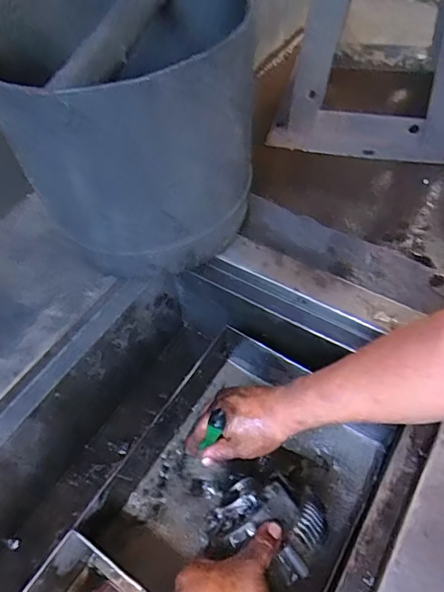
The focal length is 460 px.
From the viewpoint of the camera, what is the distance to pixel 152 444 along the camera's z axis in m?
0.674

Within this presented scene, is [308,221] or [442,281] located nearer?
[442,281]

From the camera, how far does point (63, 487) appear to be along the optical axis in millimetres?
665

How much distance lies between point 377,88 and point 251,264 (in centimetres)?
79.7

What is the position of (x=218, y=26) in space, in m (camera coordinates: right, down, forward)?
(-0.004, -0.340, 0.570)

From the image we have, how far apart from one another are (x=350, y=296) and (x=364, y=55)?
819 millimetres

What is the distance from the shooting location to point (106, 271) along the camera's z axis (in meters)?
0.630

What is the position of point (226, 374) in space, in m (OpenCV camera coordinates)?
(0.008, 0.124, 0.739)

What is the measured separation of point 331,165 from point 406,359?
0.610m

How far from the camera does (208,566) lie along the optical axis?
0.455 metres

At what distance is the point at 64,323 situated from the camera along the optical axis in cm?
59.5

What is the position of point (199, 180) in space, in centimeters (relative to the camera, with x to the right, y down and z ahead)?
(-2.6, -13.2, 51.9)

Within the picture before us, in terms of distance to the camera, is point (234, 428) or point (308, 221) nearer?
point (234, 428)

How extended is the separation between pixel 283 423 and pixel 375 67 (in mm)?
995

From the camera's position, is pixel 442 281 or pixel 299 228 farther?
pixel 299 228

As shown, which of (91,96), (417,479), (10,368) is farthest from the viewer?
(10,368)

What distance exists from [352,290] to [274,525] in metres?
0.297

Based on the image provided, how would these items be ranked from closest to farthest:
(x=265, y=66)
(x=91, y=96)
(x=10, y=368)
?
1. (x=91, y=96)
2. (x=10, y=368)
3. (x=265, y=66)

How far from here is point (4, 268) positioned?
2.127ft

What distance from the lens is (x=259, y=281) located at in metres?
0.647

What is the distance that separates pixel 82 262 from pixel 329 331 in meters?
0.348

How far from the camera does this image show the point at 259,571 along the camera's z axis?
0.440m

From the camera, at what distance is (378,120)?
946 millimetres
